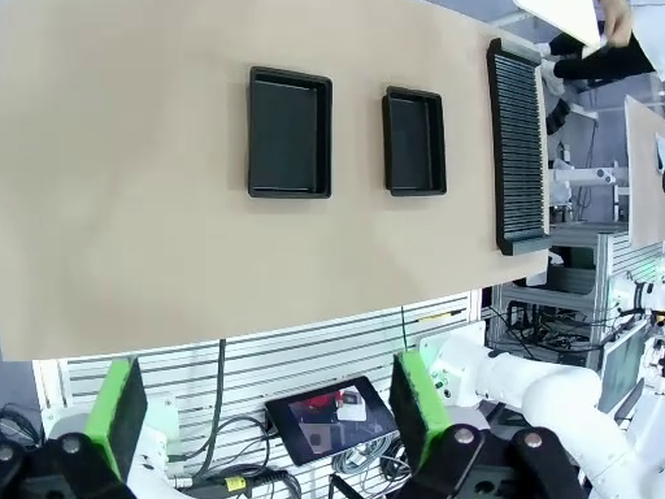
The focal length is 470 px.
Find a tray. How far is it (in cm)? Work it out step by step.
Position in the image: (288, 104)
Endpoints: (288, 196), (290, 72)
Span in pixels = √((290 - 288)² + (196 - 72)²) = 124 px
Physical span ≈ 18.8 cm
Depth = focal length × physical span / span in pixels = 470 × 18.8 / 124 = 71.3 cm
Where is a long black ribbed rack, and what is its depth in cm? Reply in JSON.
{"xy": [517, 130], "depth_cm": 95.0}
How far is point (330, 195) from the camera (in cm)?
71.1
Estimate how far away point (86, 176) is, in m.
0.578
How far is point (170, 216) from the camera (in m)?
0.633
